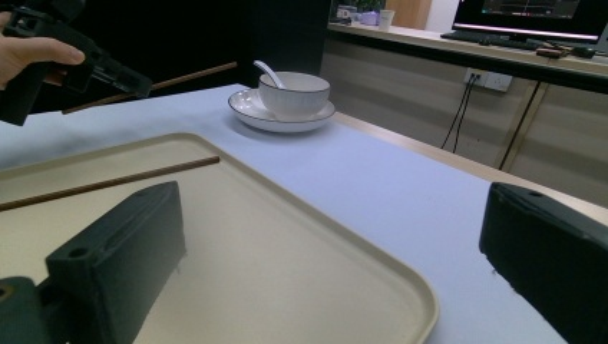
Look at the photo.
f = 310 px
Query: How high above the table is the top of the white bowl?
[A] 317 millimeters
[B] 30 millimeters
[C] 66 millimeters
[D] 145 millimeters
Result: [C]
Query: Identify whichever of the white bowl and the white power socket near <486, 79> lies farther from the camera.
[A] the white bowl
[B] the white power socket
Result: [B]
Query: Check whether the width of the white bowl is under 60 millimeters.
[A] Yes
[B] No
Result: [B]
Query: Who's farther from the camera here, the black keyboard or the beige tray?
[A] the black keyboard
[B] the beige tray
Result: [A]
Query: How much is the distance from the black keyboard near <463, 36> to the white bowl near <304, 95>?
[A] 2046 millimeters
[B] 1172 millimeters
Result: [B]
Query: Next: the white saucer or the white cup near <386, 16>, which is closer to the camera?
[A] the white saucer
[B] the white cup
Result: [A]
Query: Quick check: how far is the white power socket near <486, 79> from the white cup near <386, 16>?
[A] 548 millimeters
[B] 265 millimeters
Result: [A]
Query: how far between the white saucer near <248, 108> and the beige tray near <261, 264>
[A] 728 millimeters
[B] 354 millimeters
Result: [B]
